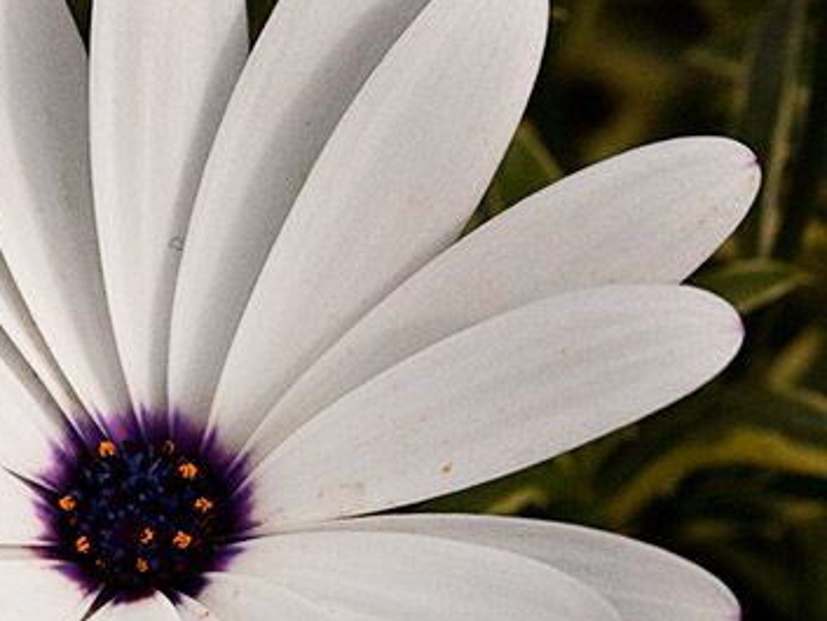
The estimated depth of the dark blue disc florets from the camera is 180 mm.
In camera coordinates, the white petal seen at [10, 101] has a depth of 178 mm.
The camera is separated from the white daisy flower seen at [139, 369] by 182 mm.
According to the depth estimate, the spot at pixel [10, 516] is 176 mm from the camera.
